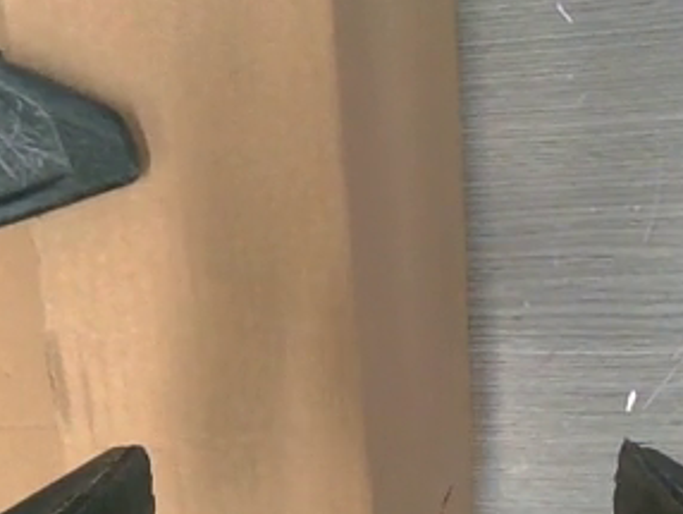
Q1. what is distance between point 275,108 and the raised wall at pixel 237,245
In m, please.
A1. 0.026 m

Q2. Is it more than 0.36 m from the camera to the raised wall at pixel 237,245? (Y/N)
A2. N

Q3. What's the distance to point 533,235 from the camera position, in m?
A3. 0.350 m

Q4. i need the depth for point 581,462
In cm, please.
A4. 35.4 cm

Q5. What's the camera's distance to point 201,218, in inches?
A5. 7.1 in

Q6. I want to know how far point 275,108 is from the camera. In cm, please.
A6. 17.8 cm

